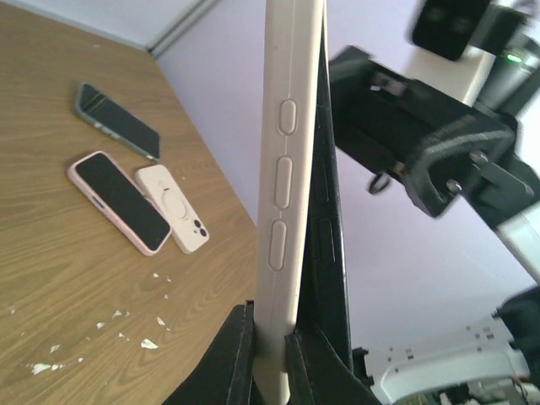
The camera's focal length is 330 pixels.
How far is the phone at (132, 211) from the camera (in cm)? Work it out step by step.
True span ≈ 15.0 cm
Endpoints: (80, 159), (163, 242)
Span in pixels = √((163 - 80)² + (242 - 159)²) = 117 px
Depth = focal length × true span / span in pixels = 330 × 15.0 / 117 = 42.3 cm
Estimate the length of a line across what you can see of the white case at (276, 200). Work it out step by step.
True span ≈ 1.1 cm
Endpoints: (259, 199), (308, 203)
Span in pixels = √((308 - 259)² + (203 - 199)²) = 49 px
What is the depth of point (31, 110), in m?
0.401
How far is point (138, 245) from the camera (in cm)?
43.0
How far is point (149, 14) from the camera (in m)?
0.691
